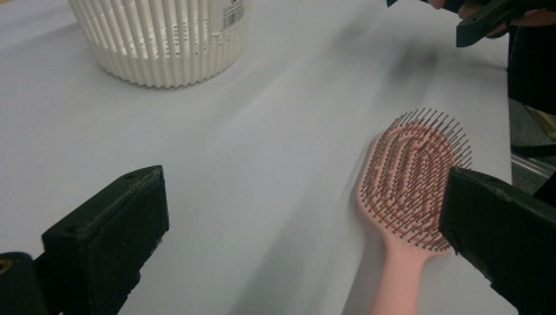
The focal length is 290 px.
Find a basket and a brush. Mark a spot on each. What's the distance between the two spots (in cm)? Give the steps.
Basket: at (163, 40), depth ≈ 20.7 cm
Brush: at (411, 190), depth ≈ 20.4 cm
Difference across the image ≈ 21.0 cm
Depth difference = 20.7 − 20.4 = 0.3 cm
Distance = √(difference across the image² + depth difference²) = √(21.0² + 0.3²) = 21.0 cm
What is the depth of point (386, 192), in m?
0.201
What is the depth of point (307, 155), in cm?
22.8
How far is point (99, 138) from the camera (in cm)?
20.6
